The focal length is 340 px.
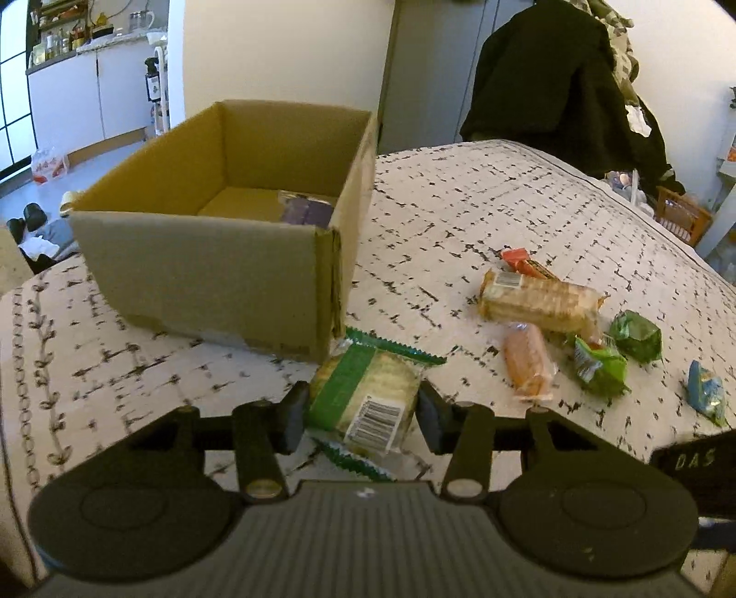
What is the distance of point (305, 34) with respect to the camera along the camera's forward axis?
3.101 feet

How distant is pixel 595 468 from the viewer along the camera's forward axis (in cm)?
5.7

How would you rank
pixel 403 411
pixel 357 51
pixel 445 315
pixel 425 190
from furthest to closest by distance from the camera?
pixel 357 51 → pixel 425 190 → pixel 445 315 → pixel 403 411

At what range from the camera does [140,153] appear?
0.174 m

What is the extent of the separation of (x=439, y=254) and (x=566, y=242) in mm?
166

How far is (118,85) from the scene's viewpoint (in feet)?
4.298

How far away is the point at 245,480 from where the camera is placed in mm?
61

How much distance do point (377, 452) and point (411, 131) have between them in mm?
1479

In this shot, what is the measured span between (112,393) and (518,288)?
0.859 feet

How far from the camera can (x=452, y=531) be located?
4.7 centimetres

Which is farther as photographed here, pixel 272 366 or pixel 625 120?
pixel 625 120

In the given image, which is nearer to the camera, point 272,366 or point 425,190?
point 272,366

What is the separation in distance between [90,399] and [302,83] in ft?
4.286

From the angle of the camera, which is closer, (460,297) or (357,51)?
(460,297)

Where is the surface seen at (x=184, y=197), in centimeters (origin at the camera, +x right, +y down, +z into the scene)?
(-14.7, -8.9, 24.1)

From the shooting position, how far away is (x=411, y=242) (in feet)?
0.947

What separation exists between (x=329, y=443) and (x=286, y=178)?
249mm

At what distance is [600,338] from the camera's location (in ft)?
0.572

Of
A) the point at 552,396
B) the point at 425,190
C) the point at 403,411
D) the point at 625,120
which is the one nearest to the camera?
the point at 403,411

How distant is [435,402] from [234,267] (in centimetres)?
9.5

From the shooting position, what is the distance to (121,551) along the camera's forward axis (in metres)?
0.034

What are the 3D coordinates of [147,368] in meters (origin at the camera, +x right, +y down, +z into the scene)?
(-0.129, 0.037, 0.172)

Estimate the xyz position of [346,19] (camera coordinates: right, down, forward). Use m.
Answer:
(-0.073, -1.120, 0.983)
